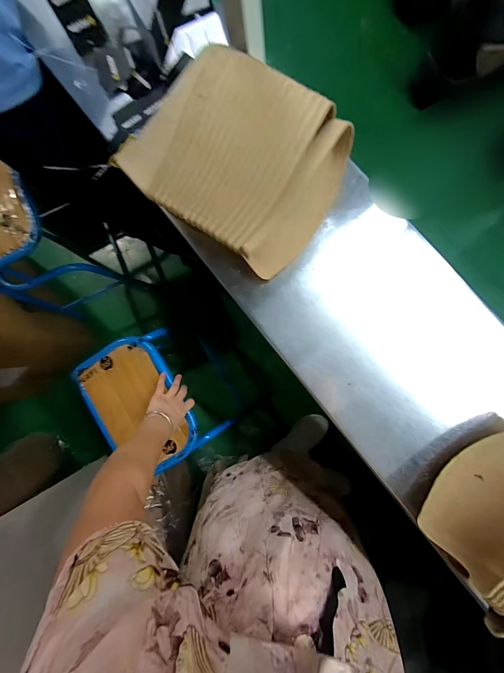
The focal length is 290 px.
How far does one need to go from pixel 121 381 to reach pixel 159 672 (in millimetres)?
581

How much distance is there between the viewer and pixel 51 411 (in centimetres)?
125.0

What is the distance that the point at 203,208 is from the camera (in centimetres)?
31.0

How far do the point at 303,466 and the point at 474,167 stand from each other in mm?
747

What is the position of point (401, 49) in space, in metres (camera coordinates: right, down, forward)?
(0.208, -0.400, 0.399)

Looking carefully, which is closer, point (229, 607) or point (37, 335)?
point (229, 607)

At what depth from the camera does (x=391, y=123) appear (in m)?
0.439

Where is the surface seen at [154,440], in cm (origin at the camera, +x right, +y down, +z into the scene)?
(-15.3, 16.2, 44.6)

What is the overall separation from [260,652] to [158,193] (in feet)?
1.453

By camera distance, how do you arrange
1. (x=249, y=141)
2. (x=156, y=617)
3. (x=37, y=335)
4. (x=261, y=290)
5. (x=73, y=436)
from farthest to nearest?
(x=73, y=436)
(x=37, y=335)
(x=261, y=290)
(x=249, y=141)
(x=156, y=617)

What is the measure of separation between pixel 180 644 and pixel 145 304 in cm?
114.0

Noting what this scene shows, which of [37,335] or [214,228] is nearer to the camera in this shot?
[214,228]

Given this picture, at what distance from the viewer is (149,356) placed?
0.655m

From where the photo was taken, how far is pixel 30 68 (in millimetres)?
443

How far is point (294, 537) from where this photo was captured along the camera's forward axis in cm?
54.8

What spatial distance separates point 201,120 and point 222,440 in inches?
42.33

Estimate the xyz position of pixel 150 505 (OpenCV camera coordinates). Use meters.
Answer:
(-0.329, 0.548, 0.930)

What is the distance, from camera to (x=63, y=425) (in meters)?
1.237

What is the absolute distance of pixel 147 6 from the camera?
14.51 inches

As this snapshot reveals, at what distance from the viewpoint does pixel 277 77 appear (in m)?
0.278

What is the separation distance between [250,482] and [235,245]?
2.042 feet

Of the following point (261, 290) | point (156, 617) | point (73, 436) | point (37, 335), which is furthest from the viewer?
point (73, 436)

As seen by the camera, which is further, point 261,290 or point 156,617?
point 261,290
